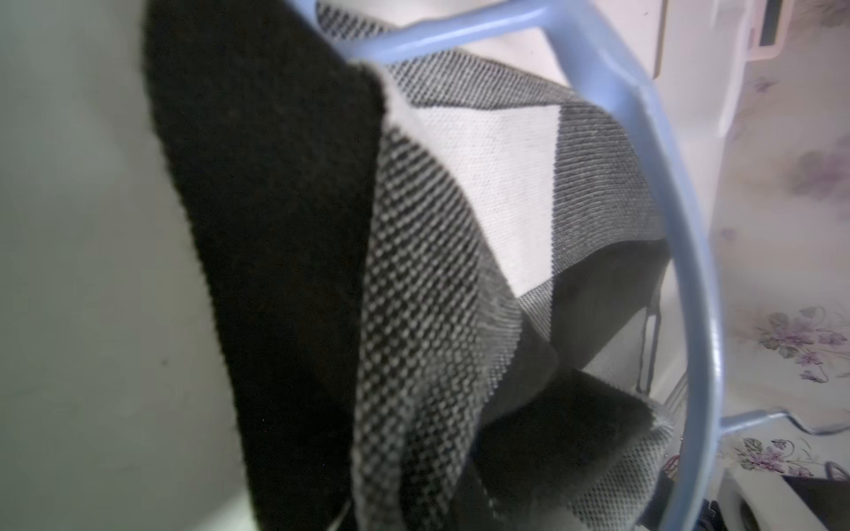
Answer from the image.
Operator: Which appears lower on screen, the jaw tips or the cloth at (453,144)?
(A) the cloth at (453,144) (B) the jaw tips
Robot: (B)
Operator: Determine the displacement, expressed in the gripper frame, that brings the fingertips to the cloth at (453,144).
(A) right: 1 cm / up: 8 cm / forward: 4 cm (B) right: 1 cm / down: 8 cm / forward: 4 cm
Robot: (A)
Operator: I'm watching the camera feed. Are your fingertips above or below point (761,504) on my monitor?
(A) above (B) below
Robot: (A)
